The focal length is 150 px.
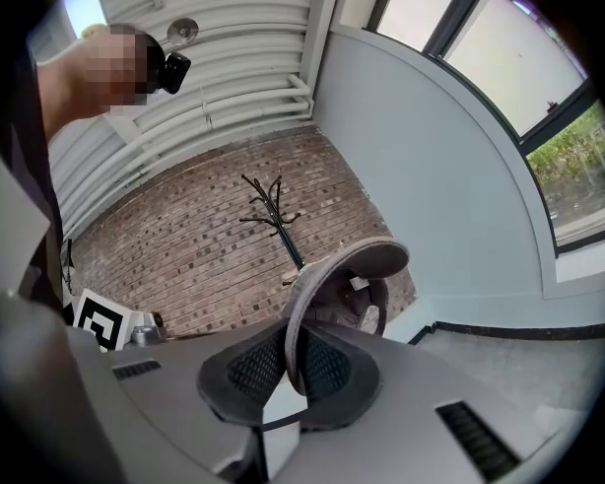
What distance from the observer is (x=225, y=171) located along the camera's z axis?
1198 mm

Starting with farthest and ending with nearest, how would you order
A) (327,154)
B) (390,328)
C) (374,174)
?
(327,154) → (374,174) → (390,328)

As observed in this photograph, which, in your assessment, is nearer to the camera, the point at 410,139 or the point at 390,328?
the point at 410,139

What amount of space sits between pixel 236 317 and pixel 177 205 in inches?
41.87

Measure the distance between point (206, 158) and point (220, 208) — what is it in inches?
25.16

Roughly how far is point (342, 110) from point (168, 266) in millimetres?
2028

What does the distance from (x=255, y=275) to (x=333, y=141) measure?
61.54 inches

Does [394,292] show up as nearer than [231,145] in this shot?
Yes

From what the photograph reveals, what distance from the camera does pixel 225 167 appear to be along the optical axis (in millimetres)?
1209

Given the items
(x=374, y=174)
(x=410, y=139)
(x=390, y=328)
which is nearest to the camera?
(x=410, y=139)

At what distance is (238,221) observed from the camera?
1.096 metres

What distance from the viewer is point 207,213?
1070 mm

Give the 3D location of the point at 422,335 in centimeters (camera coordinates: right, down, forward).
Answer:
(107.6, 82.1, 100.1)

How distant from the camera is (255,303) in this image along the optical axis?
0.964 metres

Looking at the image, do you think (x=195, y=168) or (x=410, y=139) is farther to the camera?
(x=195, y=168)

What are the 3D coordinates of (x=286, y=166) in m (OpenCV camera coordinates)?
(-0.146, -0.708, 1.303)

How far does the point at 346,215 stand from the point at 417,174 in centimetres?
62.8

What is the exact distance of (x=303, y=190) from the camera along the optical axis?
49.58 inches

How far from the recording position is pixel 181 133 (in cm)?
92.1

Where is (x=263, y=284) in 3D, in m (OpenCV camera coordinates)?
(-0.272, 0.299, 1.007)

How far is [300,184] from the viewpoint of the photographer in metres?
1.269

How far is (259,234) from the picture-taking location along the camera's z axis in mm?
1097

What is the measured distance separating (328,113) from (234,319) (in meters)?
2.080
